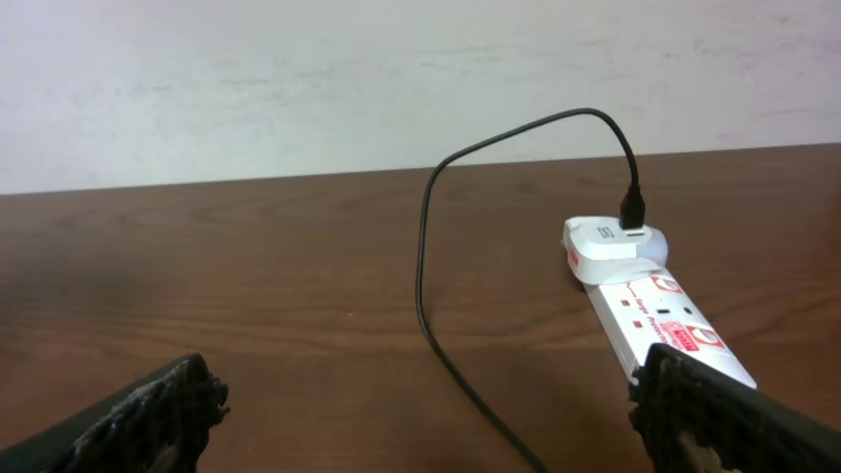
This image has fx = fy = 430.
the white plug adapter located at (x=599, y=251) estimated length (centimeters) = 7.2
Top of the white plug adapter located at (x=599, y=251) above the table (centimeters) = 5.7
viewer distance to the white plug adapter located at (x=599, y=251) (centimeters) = 31.9
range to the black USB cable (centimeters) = 32.5
